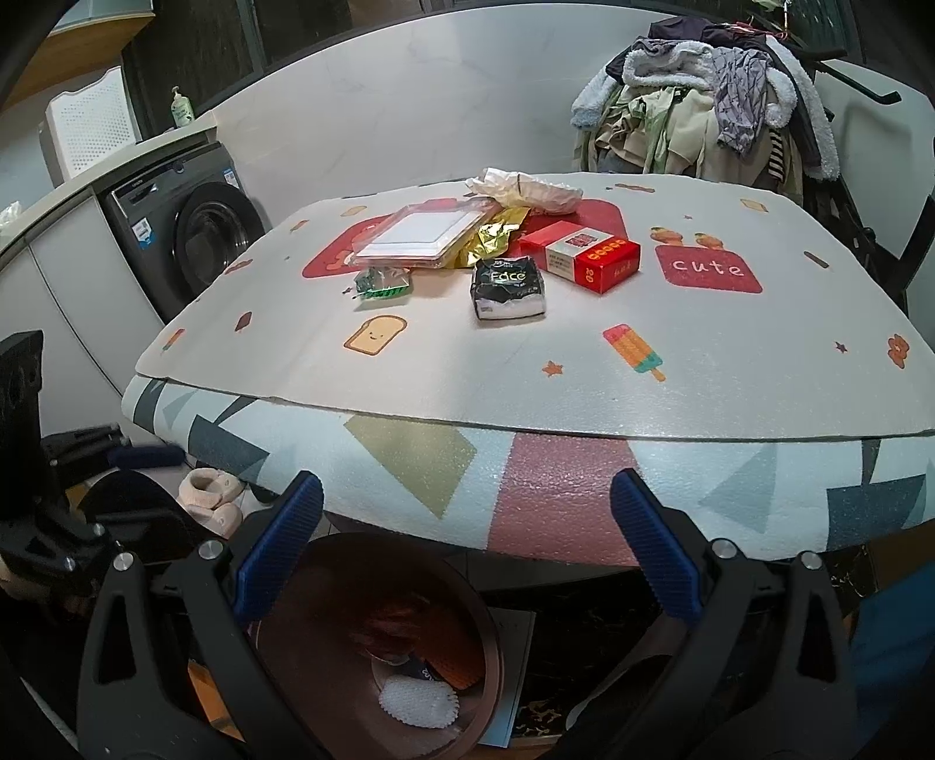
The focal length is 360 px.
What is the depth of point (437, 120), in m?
0.985
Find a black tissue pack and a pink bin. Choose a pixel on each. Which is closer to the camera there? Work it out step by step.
Black tissue pack: at (510, 288), depth: about 24.7 cm
Pink bin: at (374, 643), depth: about 37.6 cm
Depths: 24.7 < 37.6
Answer: black tissue pack
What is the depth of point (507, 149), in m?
1.053
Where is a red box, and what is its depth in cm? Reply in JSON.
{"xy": [585, 256], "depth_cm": 25.0}
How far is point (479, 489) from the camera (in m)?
0.169
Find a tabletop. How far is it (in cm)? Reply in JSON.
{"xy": [468, 363], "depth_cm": 22.7}
